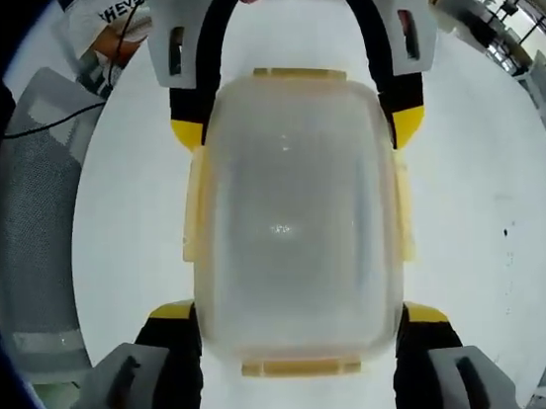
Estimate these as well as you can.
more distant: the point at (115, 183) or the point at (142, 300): the point at (115, 183)
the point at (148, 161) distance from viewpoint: 19 cm
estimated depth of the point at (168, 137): 20 cm
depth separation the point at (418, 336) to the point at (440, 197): 11 cm
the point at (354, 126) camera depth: 12 cm
